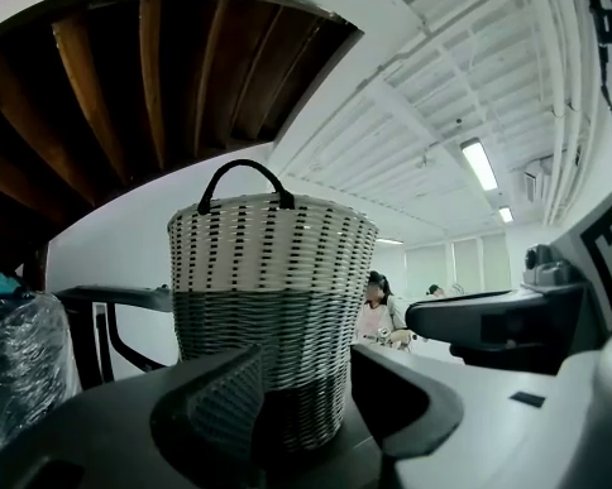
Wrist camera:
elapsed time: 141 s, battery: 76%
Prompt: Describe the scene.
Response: A tall woven basket with a dark handle stands close to the camera, between the dark jaws of a gripper. Behind it is a bright white room with pipes and lights on the ceiling, and people in the background. Dark wooden slats or beams are overhead at the upper left, and something wrapped in clear plastic is at the left edge.

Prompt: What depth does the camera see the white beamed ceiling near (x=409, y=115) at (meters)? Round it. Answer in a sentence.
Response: Relative to the camera, the white beamed ceiling near (x=409, y=115) sits at a depth of 1.3 m.

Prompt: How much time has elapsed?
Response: 141 seconds

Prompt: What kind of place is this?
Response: It is a bright indoor room with white walls and exposed pipes along the ceiling.

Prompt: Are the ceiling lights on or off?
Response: The ceiling lights that can be seen are on.

